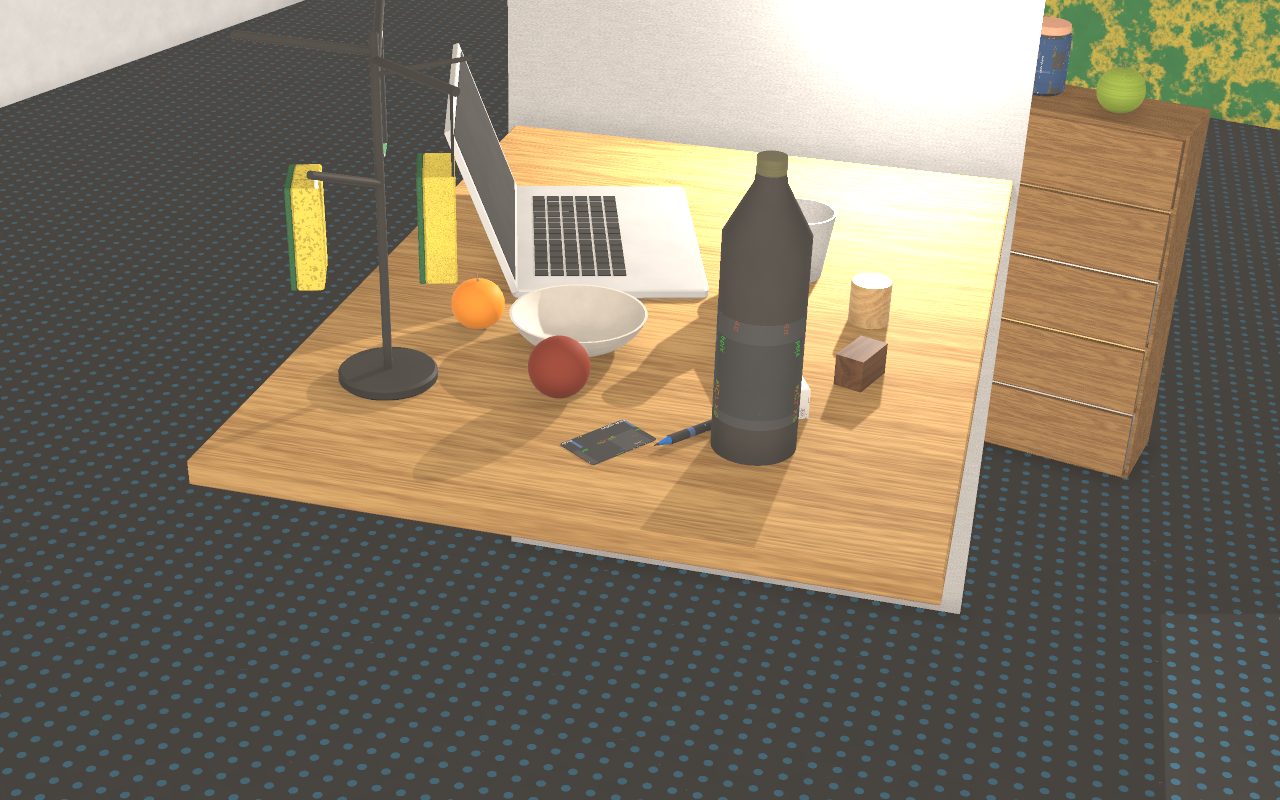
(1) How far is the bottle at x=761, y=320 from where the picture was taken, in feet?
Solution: 5.4 feet.
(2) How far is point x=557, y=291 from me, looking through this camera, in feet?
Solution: 6.6 feet.
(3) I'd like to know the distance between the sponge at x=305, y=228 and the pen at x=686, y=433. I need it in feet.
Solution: 1.4 feet.
